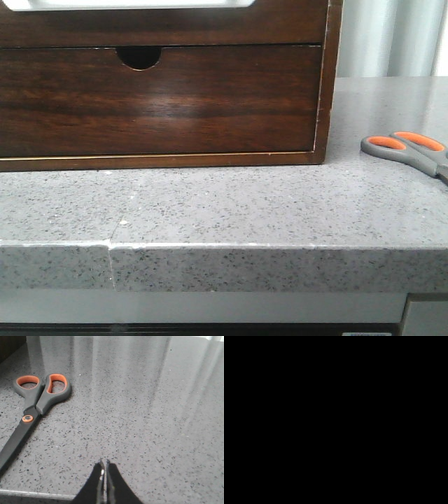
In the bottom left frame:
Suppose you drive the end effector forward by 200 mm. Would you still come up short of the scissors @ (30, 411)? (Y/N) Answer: N.
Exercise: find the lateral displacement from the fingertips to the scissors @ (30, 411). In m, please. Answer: left 0.076
